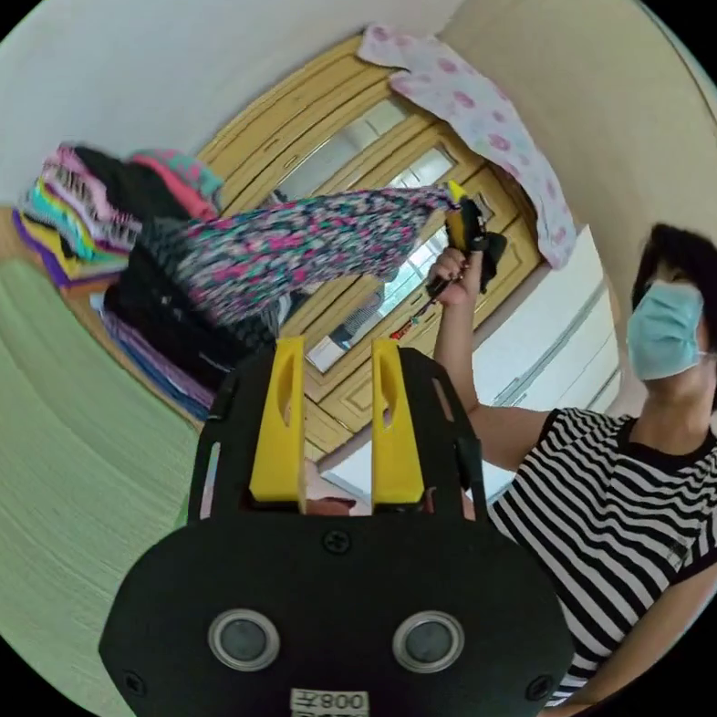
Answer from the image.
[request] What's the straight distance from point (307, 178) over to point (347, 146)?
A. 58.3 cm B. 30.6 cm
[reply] B
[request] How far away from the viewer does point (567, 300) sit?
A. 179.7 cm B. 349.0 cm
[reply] A
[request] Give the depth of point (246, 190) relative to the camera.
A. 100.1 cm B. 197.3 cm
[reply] A
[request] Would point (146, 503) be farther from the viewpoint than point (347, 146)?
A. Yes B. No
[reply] B
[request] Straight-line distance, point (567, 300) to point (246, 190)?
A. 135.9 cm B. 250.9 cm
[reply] B
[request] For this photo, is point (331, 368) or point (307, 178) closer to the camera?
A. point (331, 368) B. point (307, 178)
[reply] B
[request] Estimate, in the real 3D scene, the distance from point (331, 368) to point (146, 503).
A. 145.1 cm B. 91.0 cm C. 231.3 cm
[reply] A
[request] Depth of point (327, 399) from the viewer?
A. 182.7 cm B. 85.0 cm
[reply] A
